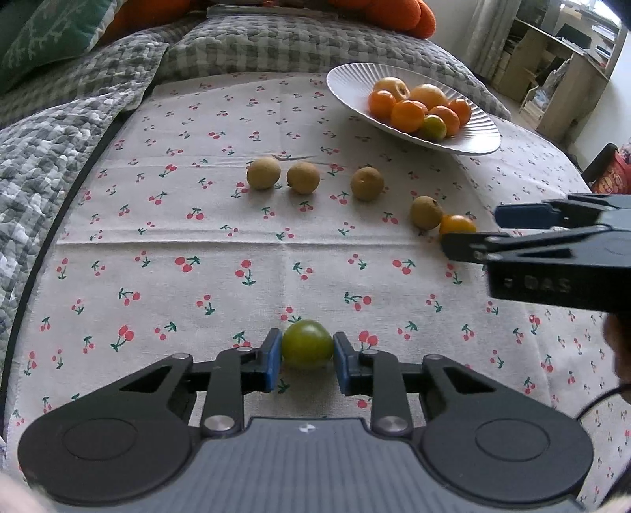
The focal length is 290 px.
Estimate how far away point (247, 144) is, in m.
0.264
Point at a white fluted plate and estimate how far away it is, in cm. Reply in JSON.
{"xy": [351, 82], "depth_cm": 30.0}
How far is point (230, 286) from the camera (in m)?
0.185
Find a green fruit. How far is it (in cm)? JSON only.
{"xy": [307, 344], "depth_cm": 14.0}
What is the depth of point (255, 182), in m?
0.224
